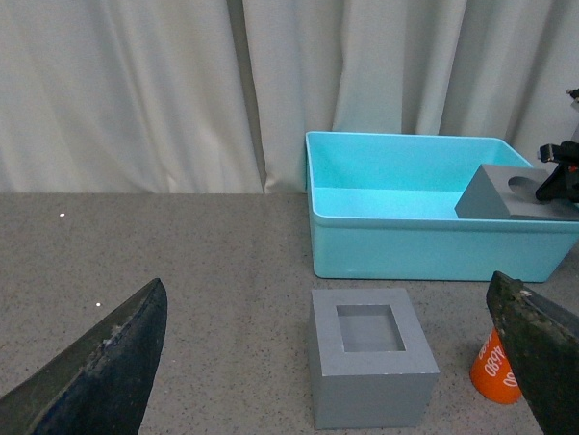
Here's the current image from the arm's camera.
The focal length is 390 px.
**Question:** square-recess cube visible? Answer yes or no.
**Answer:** Yes.

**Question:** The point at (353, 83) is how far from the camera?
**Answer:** It's roughly 21.9 inches from the lens.

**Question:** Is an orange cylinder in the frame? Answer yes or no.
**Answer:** Yes.

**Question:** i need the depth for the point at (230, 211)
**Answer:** It's roughly 23.8 inches from the lens.

